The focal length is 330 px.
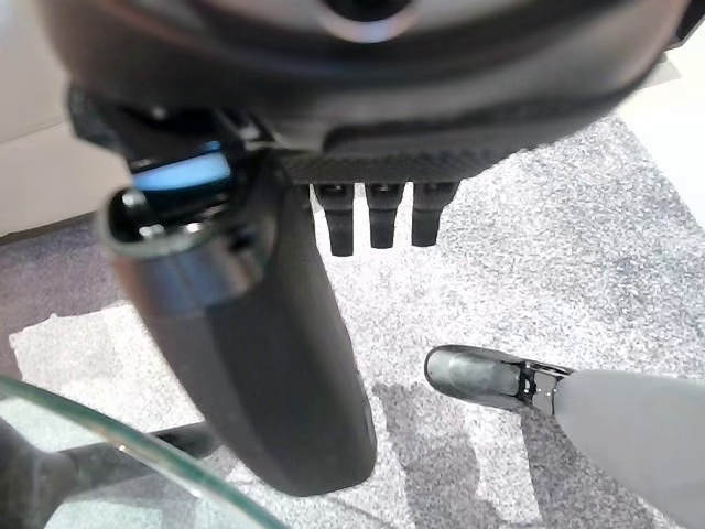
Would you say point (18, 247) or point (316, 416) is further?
point (18, 247)

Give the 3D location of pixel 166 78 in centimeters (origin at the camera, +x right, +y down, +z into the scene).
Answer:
(-2.6, -2.8, 4.8)

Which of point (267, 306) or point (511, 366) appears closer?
point (267, 306)

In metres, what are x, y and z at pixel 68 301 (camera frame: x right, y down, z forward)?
(-0.421, 0.042, 0.502)

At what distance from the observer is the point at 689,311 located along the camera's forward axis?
414mm

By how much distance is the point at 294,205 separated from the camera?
6.8cm

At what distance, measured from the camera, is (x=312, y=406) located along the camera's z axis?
0.260ft

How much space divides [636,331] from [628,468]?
1.025ft

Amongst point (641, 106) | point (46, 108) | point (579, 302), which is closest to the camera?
point (46, 108)

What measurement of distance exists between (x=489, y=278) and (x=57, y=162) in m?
0.531

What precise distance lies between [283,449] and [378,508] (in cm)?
39.2

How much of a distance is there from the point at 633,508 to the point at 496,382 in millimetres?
204

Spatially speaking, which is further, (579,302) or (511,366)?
(579,302)

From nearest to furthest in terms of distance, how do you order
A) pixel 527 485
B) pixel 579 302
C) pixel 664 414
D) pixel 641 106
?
pixel 664 414, pixel 527 485, pixel 579 302, pixel 641 106

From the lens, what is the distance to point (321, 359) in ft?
0.258

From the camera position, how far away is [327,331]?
0.263 ft

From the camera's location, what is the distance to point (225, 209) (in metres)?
0.055

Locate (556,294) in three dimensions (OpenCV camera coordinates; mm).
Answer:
(272, 28, 438)

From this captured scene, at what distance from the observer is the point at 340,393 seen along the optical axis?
8.7 cm

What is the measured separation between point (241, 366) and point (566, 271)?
1.606 feet

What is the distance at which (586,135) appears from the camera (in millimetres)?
493

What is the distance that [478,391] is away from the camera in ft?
1.291
